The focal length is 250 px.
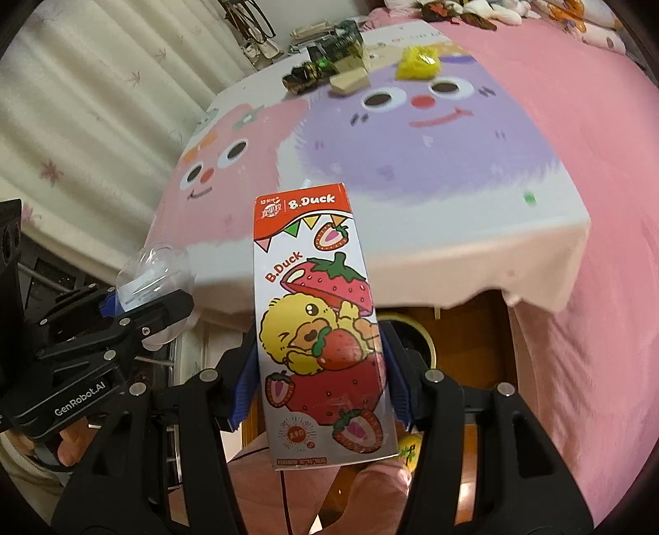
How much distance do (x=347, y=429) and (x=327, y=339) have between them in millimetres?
35

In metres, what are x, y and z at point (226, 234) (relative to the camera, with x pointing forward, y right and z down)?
(0.290, -0.122, -0.030)

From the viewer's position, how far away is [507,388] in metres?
0.060

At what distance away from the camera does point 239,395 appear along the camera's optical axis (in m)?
0.071

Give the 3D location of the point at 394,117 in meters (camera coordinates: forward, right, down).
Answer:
(0.254, 0.081, -0.165)

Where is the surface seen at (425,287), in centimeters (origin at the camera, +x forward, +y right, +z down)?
(23.5, 9.9, 2.8)

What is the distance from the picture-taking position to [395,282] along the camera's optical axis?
0.749 ft

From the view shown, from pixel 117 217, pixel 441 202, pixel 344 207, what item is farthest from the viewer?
pixel 117 217

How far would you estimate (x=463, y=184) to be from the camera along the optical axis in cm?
18.9

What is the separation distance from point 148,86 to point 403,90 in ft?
2.183

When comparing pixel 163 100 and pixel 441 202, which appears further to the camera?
pixel 163 100

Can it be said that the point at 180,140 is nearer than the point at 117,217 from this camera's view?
No

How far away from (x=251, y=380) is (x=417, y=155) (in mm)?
232

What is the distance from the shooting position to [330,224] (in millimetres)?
112

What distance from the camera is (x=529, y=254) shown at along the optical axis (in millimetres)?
170

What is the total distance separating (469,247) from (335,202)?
0.404 ft

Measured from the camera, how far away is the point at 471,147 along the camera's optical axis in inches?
7.81

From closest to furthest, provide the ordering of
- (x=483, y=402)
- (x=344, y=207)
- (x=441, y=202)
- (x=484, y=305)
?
(x=483, y=402) < (x=344, y=207) < (x=441, y=202) < (x=484, y=305)

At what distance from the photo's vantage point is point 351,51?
292 millimetres

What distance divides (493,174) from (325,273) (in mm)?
188

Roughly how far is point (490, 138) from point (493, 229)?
0.109 metres

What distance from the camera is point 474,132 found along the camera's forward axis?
203mm
